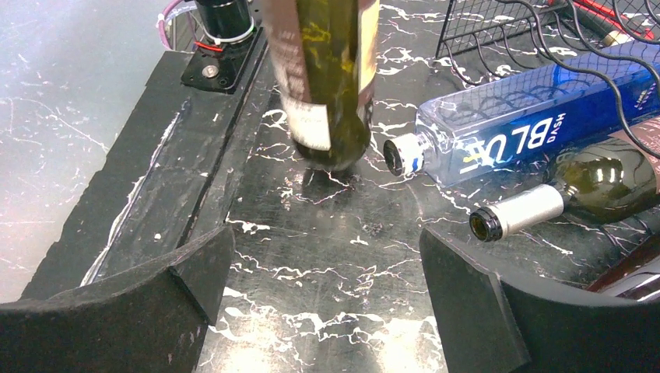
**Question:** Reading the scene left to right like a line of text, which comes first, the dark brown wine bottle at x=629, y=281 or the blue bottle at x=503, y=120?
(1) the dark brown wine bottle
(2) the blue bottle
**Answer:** (2) the blue bottle

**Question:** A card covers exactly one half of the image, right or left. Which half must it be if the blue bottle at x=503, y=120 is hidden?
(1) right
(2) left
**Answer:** (1) right

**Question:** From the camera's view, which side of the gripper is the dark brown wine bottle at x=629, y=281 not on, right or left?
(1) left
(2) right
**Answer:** (1) left

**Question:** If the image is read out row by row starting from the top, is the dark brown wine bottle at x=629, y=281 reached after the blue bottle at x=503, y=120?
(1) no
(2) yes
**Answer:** (2) yes

